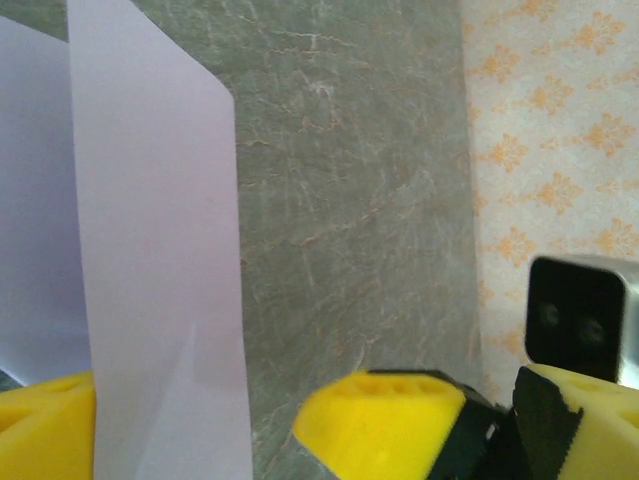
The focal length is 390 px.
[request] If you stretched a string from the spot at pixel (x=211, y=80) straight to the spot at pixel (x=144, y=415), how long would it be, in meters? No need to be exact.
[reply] My estimate is 0.14 m.
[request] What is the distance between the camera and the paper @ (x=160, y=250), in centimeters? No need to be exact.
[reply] 13 cm from the camera.
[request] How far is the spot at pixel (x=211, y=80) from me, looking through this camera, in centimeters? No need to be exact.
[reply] Roughly 18 cm from the viewpoint.
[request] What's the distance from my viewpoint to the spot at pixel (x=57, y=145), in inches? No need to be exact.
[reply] About 5 in.
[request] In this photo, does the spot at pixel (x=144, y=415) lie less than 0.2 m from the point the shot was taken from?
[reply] yes
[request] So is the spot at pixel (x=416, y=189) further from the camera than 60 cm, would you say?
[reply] no
